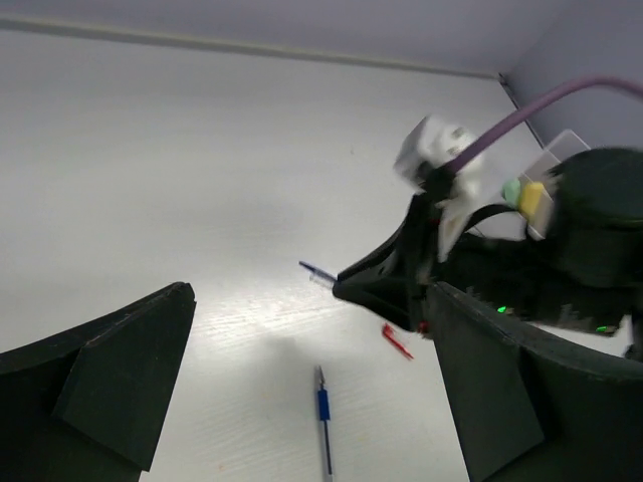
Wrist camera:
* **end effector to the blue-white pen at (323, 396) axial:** 0.049 metres
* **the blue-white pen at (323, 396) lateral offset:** right by 0.005 metres
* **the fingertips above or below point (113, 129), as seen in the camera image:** below
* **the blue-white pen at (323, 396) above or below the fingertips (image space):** below
